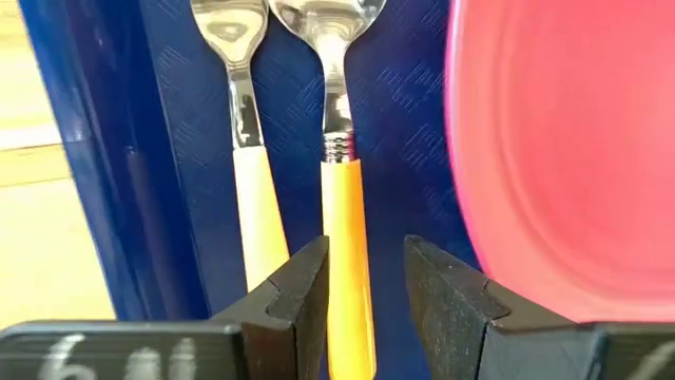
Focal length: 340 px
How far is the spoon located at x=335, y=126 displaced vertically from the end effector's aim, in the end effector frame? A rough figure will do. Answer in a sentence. You need 0.04 metres up.
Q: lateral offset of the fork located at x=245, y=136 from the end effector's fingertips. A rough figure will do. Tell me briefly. Close to 0.04 metres left.
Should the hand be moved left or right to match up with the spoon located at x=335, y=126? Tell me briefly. left
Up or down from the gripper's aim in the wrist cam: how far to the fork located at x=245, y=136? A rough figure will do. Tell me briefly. Looks like 0.03 metres up.
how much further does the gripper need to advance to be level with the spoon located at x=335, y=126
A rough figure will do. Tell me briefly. 0.02 metres in the pointing direction.
